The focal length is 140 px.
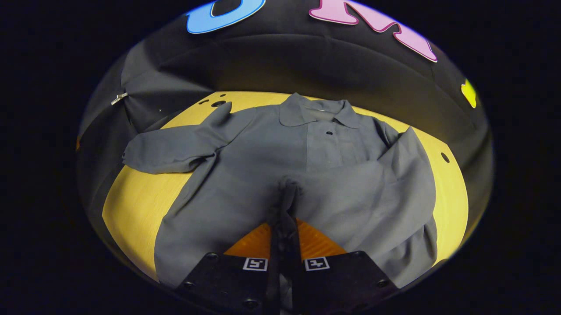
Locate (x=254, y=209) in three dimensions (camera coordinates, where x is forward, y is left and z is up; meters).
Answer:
(0.176, 0.035, -0.073)

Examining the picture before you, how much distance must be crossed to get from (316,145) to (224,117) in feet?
0.717

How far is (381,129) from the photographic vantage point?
29.4cm

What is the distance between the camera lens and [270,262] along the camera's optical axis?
2.51 inches

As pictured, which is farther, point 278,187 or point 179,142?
point 179,142

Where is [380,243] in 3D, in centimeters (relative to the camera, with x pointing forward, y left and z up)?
(10.9, -12.1, -11.5)

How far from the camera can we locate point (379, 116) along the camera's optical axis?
36.9 cm

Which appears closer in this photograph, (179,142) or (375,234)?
(375,234)

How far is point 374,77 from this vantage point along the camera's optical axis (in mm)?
267

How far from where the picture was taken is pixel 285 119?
0.338 m

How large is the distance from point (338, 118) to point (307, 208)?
0.284 metres

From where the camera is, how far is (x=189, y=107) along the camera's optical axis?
0.472 m

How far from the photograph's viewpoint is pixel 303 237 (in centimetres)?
9.8

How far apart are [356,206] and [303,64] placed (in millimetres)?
420

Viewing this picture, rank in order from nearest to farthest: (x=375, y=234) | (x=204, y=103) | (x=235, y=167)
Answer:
1. (x=375, y=234)
2. (x=235, y=167)
3. (x=204, y=103)

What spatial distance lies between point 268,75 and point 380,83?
0.362m

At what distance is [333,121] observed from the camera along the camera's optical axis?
13.41 inches

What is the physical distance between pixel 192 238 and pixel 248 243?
0.115 meters

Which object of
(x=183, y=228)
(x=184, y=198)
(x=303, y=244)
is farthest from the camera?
(x=184, y=198)

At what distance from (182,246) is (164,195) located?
0.124 m

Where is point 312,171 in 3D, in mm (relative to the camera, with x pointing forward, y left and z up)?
(226, -51, -19)

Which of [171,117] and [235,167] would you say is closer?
[235,167]

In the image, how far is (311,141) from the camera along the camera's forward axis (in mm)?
285
